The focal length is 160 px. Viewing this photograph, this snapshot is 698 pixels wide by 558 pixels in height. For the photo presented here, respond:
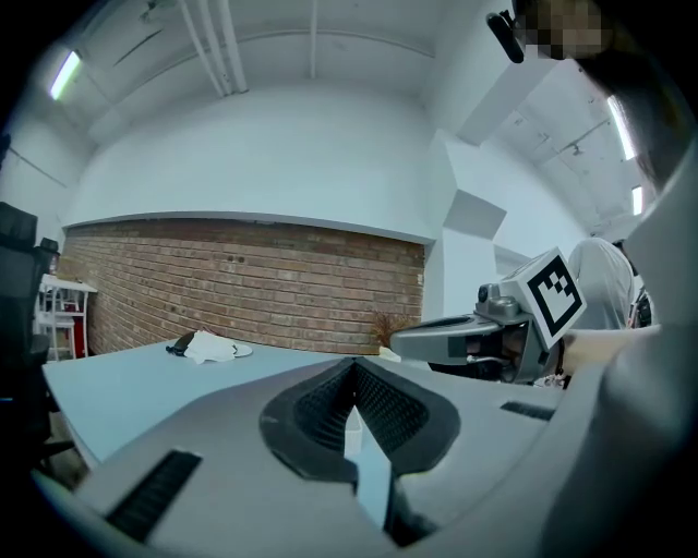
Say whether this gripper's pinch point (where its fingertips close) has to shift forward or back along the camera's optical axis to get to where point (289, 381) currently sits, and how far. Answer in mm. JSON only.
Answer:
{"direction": "back", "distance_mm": 38}

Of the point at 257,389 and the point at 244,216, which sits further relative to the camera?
the point at 244,216

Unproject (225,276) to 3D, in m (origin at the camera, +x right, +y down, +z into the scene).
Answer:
(-0.702, -0.006, 0.800)

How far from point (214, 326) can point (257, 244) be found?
20.84 inches

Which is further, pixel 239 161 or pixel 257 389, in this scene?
pixel 239 161

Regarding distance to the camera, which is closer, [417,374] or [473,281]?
[417,374]

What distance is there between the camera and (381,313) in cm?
89.0

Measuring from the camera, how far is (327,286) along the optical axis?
87.3 cm

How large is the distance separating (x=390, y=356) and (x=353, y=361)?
0.696 m

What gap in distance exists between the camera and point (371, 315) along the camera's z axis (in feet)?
2.893

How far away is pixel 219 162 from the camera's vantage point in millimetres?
744

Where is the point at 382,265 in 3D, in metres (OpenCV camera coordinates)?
(0.185, -0.069, 0.931)

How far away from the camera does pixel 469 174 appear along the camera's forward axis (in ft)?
2.301

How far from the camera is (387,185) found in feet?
2.827

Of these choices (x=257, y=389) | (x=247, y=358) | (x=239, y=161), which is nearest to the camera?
(x=257, y=389)

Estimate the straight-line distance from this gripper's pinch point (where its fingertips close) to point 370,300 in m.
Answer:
0.793

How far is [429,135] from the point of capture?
1.005 metres

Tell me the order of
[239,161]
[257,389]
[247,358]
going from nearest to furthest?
[257,389]
[247,358]
[239,161]

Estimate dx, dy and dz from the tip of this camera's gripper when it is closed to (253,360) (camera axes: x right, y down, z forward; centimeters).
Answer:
(-39.6, 28.1, 45.8)

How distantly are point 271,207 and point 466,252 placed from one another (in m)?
1.060

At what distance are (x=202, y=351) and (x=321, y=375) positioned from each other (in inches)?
26.95

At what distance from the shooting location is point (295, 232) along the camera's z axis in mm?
889

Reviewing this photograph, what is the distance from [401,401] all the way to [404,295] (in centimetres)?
90.7

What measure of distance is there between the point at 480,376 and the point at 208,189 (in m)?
1.272

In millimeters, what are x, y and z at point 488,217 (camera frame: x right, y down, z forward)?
(786, -342, 747)

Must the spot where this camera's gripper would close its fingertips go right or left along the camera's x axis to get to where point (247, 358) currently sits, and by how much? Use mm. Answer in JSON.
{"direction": "left", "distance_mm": 429}

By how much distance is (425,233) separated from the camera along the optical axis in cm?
84.7
